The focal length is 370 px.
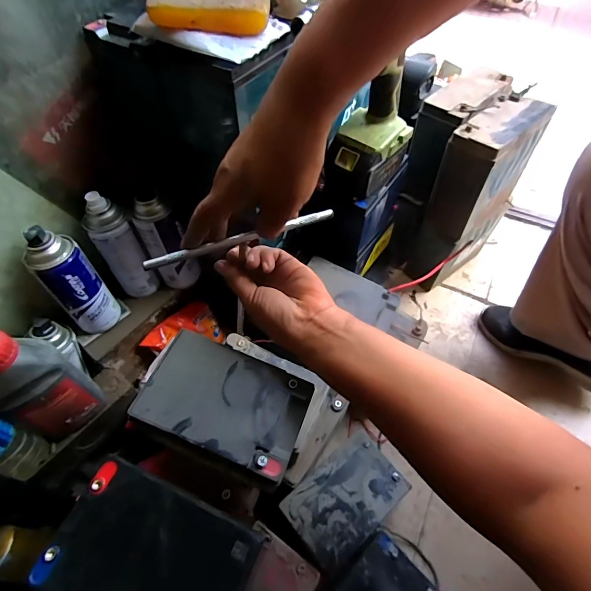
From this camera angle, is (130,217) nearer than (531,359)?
Yes

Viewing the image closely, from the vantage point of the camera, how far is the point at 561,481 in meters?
0.218

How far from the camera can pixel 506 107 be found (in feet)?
1.852

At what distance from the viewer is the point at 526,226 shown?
90.0cm

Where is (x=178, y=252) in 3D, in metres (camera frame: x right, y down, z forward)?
(-0.101, -0.037, 0.319)

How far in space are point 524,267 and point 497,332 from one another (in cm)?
24.5

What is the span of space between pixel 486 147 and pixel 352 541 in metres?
0.539

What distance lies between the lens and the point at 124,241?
19.12 inches

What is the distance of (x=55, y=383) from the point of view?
424mm

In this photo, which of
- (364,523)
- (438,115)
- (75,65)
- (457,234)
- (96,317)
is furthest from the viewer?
(457,234)

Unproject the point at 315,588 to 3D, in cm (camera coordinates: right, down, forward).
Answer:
(2.3, 33.1, 41.7)

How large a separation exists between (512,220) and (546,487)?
83.8 centimetres

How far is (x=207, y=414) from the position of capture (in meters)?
0.334

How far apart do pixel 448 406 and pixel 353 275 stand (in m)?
0.305

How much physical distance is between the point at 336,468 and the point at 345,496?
0.034 metres

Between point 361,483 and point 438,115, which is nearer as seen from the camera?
point 361,483

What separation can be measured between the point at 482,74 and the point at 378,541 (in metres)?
0.721

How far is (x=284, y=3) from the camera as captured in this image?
366 mm

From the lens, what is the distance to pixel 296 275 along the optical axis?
37.0 cm

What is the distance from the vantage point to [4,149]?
378 mm

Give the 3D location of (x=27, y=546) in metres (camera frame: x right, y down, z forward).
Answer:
(-0.302, 0.283, 0.416)

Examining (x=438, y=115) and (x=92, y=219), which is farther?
(x=438, y=115)

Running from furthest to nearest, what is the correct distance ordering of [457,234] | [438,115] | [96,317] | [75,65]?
[457,234] > [438,115] > [96,317] > [75,65]
